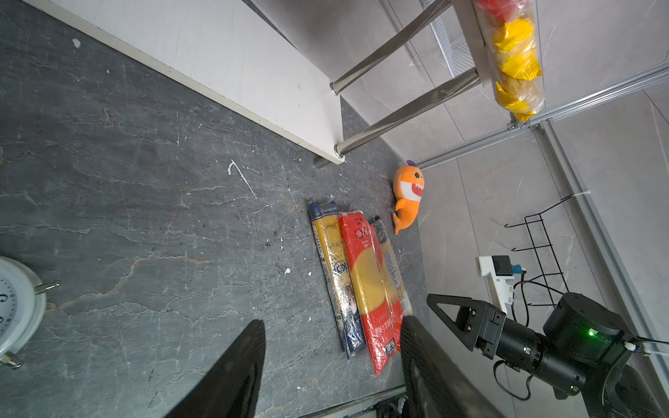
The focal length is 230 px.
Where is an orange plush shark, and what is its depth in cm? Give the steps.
Pixel: (409, 182)
Opposite edges: (408, 226), (409, 160)
Span in the image = sqrt((409 - 408)^2 + (226 - 160)^2) = 66 px
Physical span ≈ 21.0 cm
Distance = focal length * physical span / span in the image = 230 * 21.0 / 66 = 73.2 cm
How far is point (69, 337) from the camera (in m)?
0.208
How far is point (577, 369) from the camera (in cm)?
30.7
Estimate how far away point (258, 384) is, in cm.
8.5
